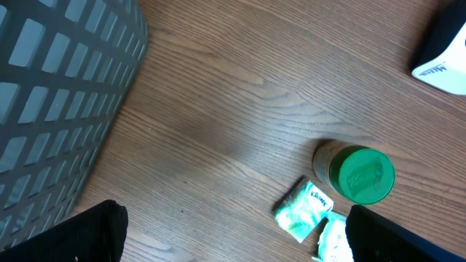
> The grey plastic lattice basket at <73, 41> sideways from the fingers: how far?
Left by 11 cm
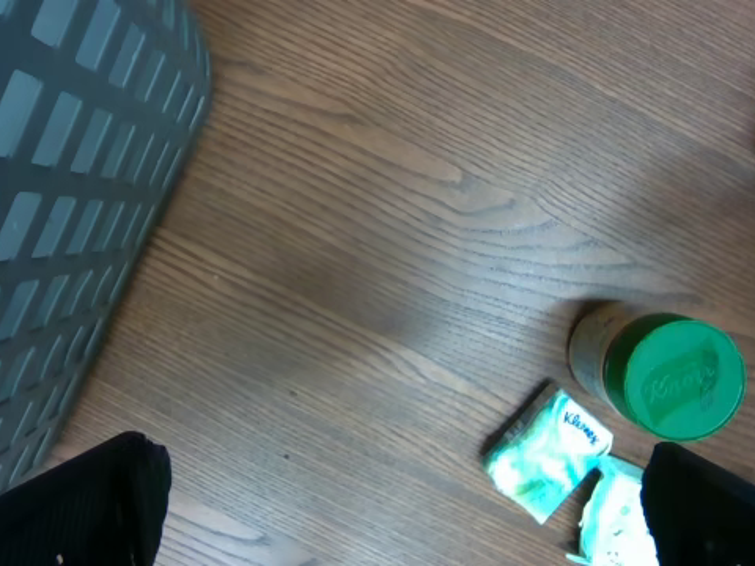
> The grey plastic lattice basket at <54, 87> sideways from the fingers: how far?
Left by 11 cm
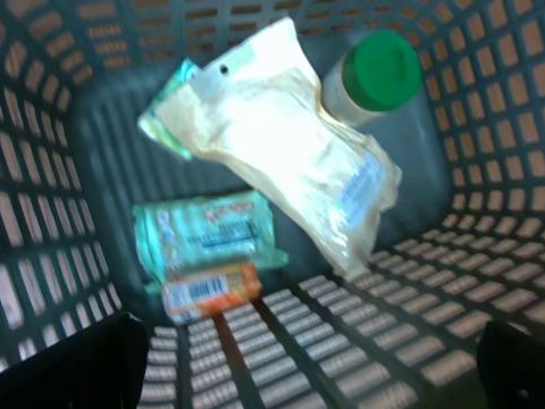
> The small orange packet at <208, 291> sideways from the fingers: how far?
Left by 8 cm
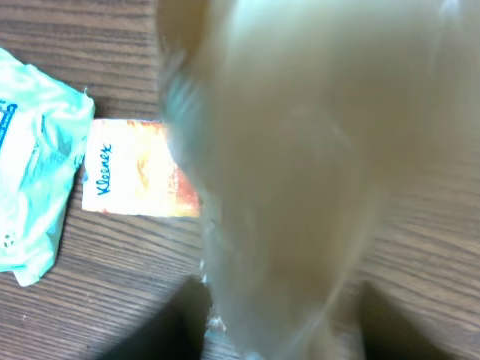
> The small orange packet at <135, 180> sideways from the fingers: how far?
Left by 8 cm
